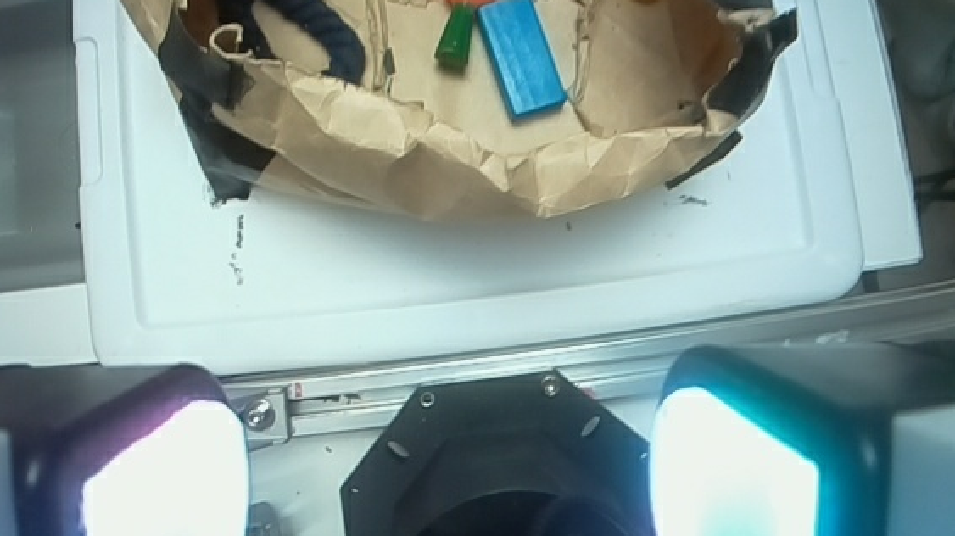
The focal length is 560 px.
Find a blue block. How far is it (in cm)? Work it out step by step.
Position in the image: (514, 36)
Edge pixels: (503, 1), (539, 110)
Size in the image = sqrt((539 - 503)^2 + (110 - 1)^2) = 115 px
Actual size ≈ 6.0 cm
Depth = focal length * actual size / size in the image = 560 * 6.0 / 115 = 29.2 cm
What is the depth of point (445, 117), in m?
0.29
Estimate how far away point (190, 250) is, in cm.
29.0
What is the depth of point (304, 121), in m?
0.18
